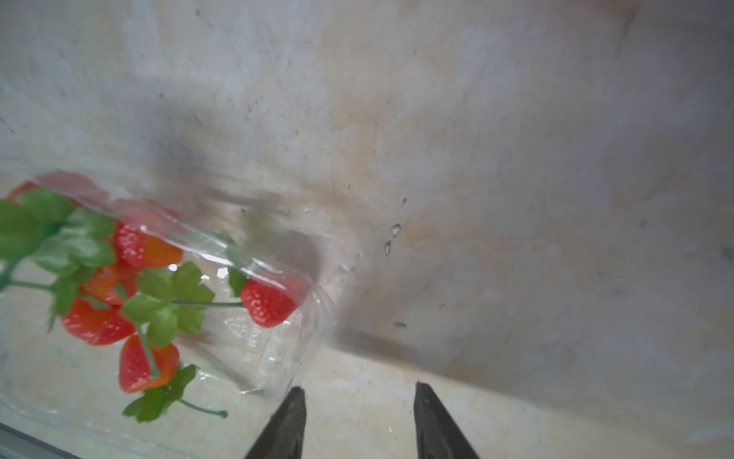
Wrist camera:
So if I just push forward from here, do I pass within 40 millimeters of the green leaf located at (189, 314)? Answer yes or no.
=> No.
With respect to the gripper, is the container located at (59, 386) located on the left or on the right?
=> Left.
camera to the container distance pls
(Unit: millimeters) Roughly is fine.
=> 168 millimeters.
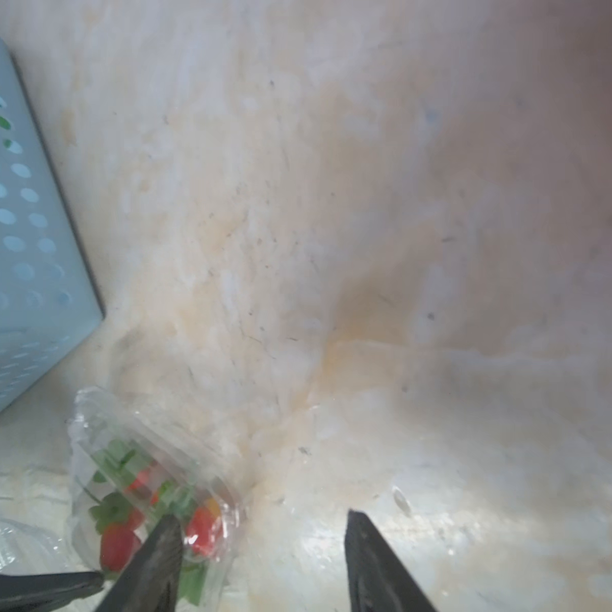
With respect to the gripper, is the red berry located at (120, 542) located on the left or on the right?
=> Left.
camera to the red berry located at (120, 542) distance pls
(Unit: millimeters) Roughly is fine.
=> 170 millimeters.
